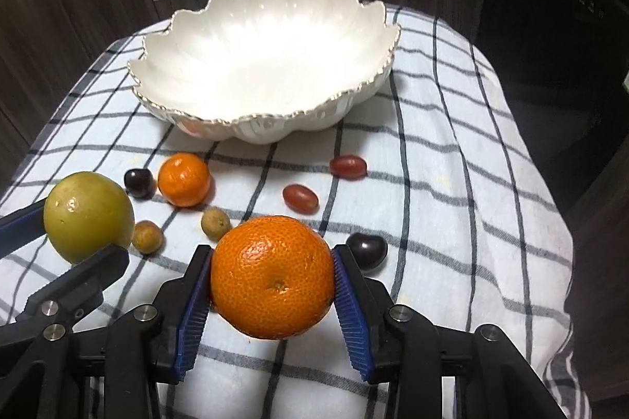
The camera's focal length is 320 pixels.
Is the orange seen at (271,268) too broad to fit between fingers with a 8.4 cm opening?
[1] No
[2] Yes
[1]
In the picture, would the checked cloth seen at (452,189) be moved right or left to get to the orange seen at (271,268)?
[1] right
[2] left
[2]
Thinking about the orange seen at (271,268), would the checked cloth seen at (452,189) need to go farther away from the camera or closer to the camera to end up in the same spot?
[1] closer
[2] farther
[1]
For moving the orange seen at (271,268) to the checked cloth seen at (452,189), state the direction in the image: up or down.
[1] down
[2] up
[2]
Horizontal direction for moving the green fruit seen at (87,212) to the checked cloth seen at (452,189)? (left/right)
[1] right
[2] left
[1]
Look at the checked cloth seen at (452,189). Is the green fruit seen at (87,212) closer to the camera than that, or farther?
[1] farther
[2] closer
[2]
